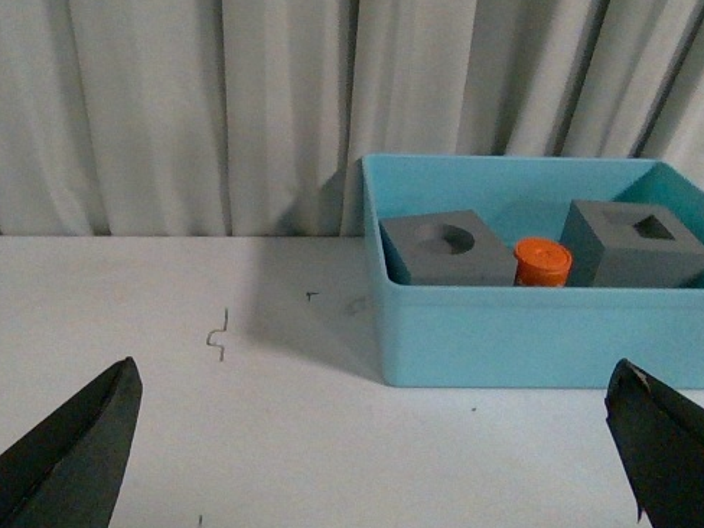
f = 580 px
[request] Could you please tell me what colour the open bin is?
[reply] Light blue
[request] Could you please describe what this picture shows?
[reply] Two dark gripper fingers are spread over a pale, marked tabletop, with a blue bin holding two grey blocks with recesses and a small orange cylindrical object in front of a light grey curtain.
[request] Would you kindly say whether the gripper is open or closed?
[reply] Open
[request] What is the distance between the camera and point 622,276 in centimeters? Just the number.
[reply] 49.9
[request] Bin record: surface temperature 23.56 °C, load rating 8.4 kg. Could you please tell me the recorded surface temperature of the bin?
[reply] The bin's recorded surface temperature is 23.56 °C.
